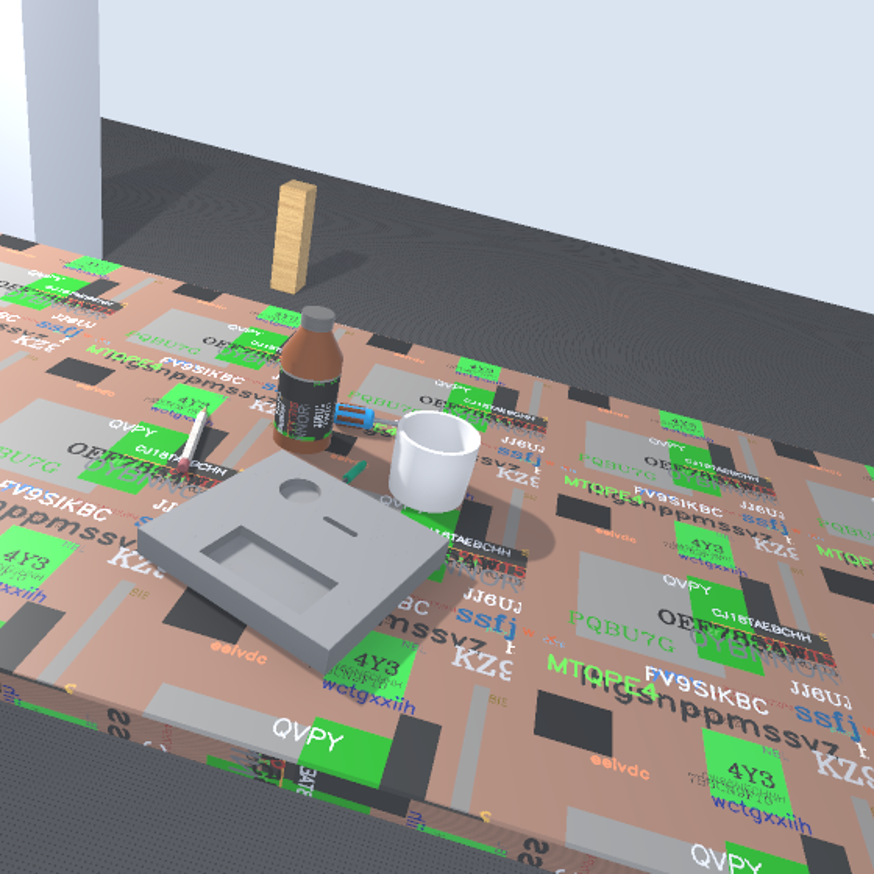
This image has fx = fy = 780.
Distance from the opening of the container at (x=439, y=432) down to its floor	5.8 cm
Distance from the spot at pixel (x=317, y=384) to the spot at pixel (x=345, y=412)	8.8 cm
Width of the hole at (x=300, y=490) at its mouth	3.5 cm
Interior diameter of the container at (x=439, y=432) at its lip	6.9 cm
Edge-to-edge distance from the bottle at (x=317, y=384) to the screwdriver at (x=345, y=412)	1.3 cm
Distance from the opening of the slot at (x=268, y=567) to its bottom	1.0 cm
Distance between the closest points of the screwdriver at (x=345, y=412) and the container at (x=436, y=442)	5.5 cm
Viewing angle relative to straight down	60 deg
